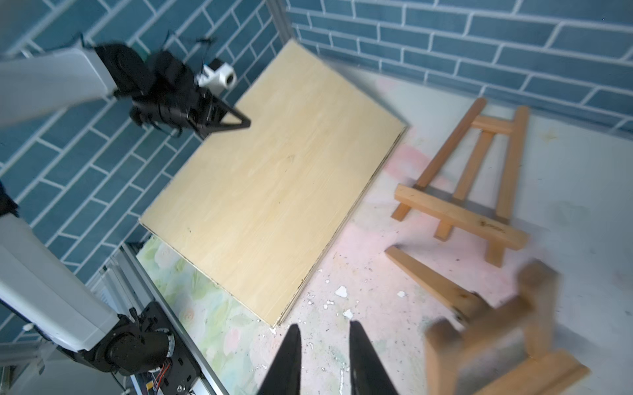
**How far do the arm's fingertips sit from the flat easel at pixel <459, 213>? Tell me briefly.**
Straight-line range from the fingertips to the flat easel at pixel <459, 213>: 0.338 meters.

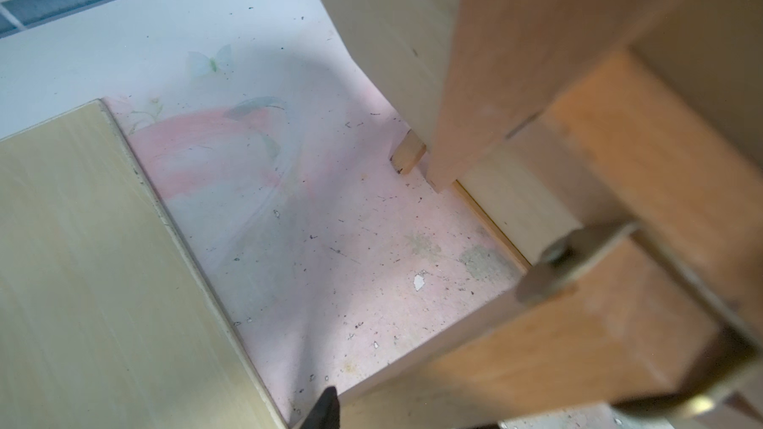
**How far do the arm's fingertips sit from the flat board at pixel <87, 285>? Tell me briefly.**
Straight-line range from the fingertips to the flat board at pixel <87, 285>: 0.255 meters.

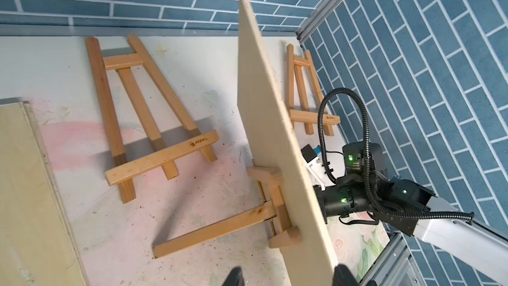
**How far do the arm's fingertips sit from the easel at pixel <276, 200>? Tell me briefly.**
Straight-line range from the fingertips to the easel at pixel <276, 200>: 0.242 meters.

